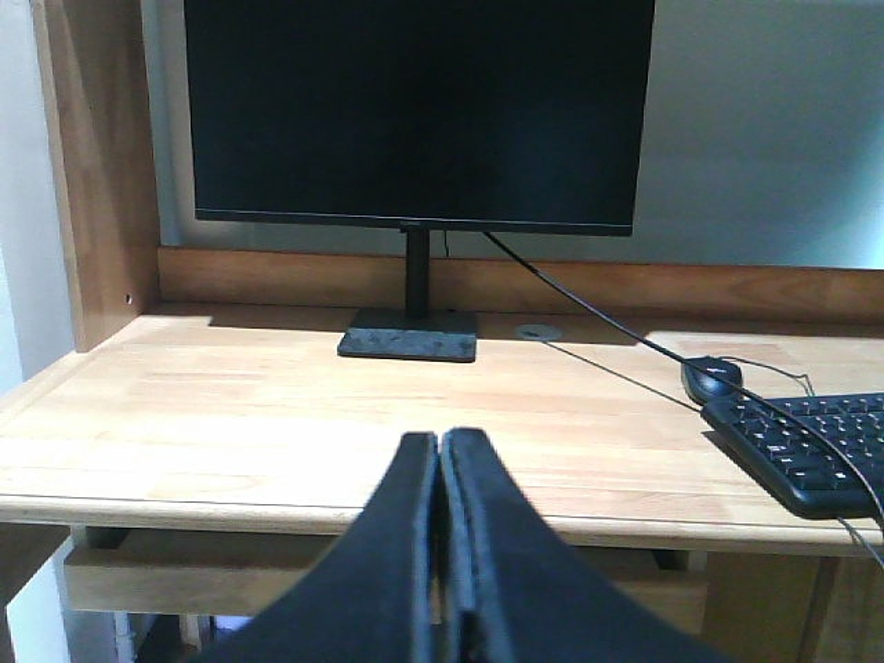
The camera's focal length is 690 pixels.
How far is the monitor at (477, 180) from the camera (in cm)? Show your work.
Physical span ≈ 53.9 cm
Opposite edges: (194, 180), (636, 180)
Span in pixels = 636 - 194 = 442 px
Distance from the camera = focal length × physical span / span in pixels = 690 × 53.9 / 442 = 84.1 cm
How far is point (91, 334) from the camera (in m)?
0.840
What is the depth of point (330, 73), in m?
0.816
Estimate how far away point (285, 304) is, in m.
1.039
